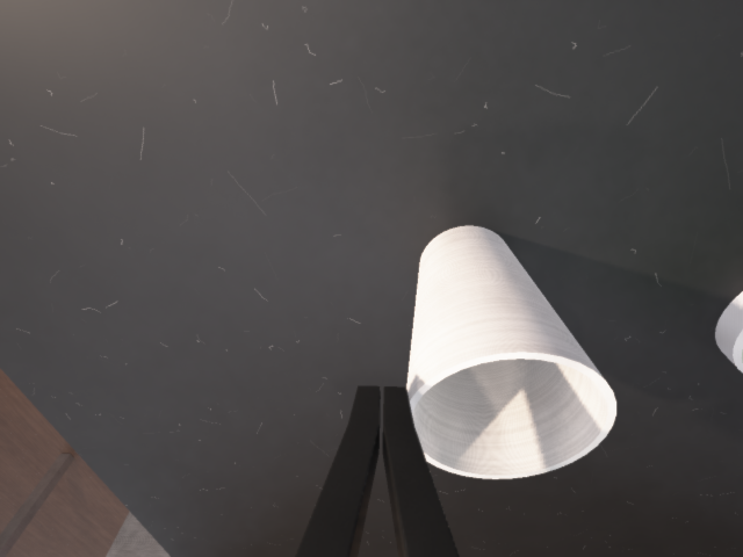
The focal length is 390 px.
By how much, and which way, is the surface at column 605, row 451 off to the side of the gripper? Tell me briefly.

Best guess: 199 mm right.

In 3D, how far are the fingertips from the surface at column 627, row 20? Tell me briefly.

Around 190 mm, I'd say.

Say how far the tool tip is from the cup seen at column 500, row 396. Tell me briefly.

About 87 mm from the cup seen at column 500, row 396.

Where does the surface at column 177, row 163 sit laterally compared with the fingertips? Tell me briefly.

Best guess: 116 mm left.

